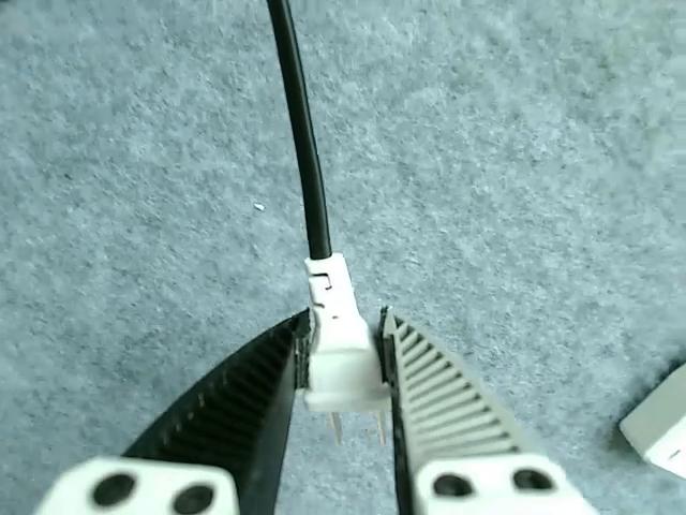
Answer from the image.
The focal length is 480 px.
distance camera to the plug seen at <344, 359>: 12.5 centimetres
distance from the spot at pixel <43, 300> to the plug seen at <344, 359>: 13.4 centimetres
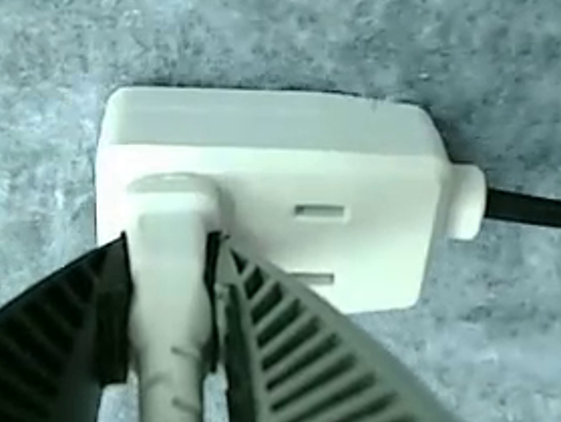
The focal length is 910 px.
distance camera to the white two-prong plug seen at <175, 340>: 11.8 centimetres
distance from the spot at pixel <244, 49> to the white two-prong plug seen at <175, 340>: 4.5 centimetres
